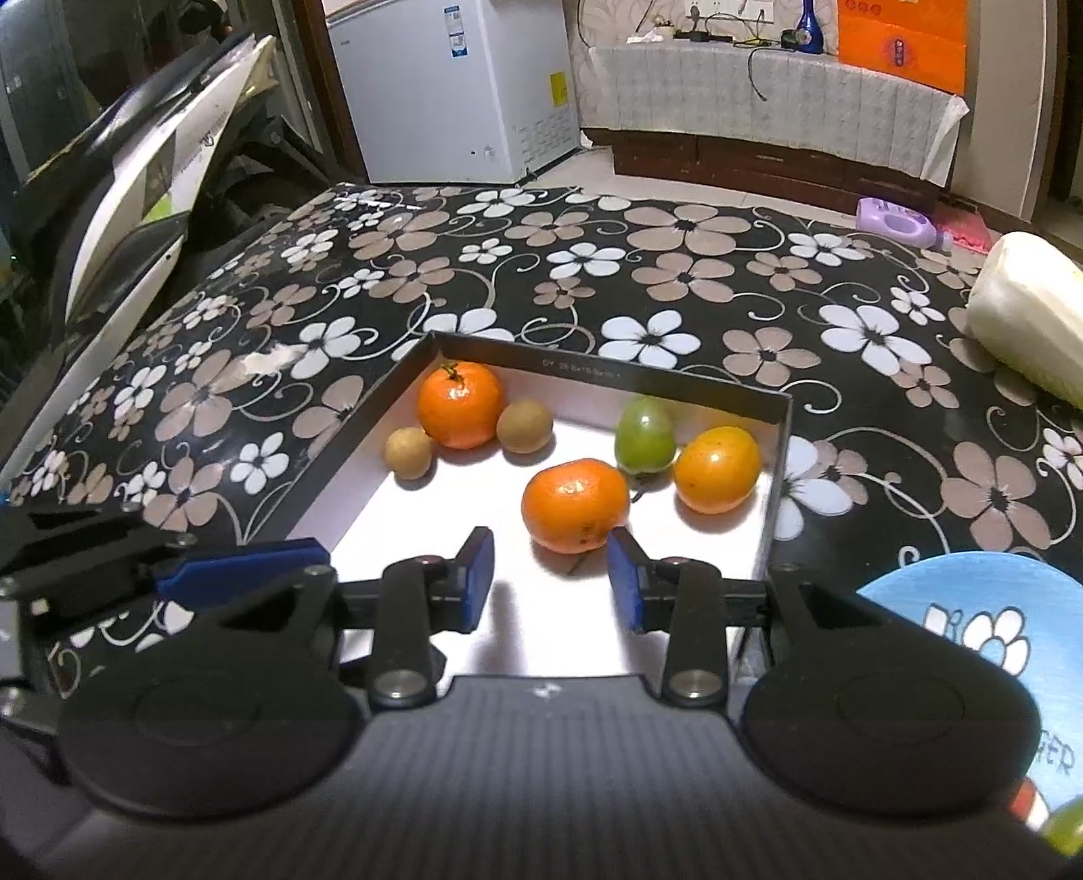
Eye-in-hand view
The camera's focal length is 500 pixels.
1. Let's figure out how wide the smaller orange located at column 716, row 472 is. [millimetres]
37
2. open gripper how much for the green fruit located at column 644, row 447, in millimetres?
24
